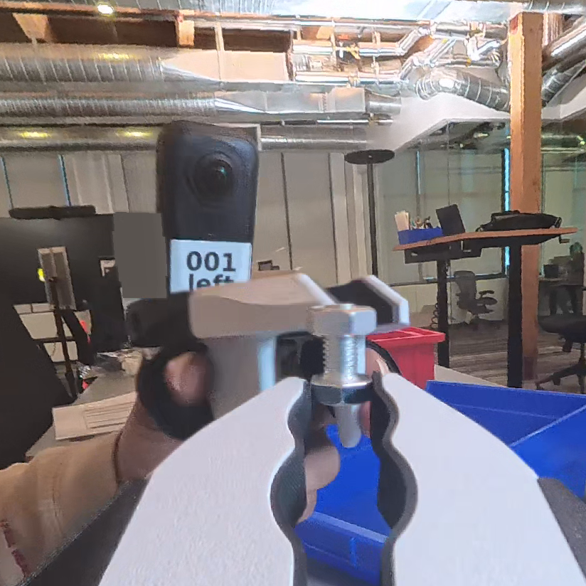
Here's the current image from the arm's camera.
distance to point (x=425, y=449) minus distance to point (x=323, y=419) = -8.3 cm
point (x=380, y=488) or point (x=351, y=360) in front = Point (x=380, y=488)
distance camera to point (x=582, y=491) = 51.7 cm
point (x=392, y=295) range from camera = 16.4 cm
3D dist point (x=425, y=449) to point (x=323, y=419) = 8.5 cm
